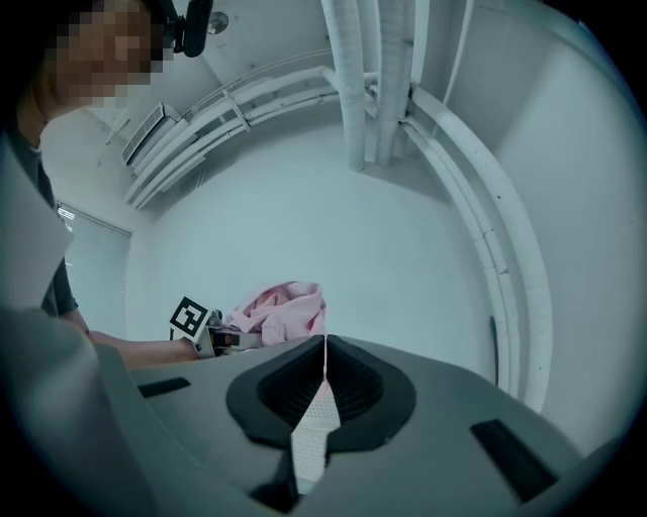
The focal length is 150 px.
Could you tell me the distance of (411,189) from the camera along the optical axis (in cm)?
88.1

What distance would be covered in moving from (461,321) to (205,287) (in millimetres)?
1683

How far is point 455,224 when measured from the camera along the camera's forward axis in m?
0.775

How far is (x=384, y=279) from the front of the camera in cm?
77.5

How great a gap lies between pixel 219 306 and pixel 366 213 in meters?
1.149

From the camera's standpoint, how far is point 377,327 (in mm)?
720

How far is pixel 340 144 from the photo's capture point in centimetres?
108.5

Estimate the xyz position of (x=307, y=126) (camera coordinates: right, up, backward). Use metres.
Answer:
(-0.175, 1.303, -1.235)

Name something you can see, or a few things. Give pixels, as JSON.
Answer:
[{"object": "pink laundry", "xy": [279, 311]}]

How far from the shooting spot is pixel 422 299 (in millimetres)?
712

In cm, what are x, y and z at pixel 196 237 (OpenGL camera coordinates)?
(-114.4, 17.9, -111.6)

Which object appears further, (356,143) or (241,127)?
(241,127)

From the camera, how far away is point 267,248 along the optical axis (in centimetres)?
94.3

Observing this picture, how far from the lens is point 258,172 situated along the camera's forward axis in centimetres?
116.2

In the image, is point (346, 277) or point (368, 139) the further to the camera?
point (368, 139)

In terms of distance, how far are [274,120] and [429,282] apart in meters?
2.212

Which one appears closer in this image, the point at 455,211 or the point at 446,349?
the point at 446,349

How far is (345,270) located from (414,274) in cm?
38.1
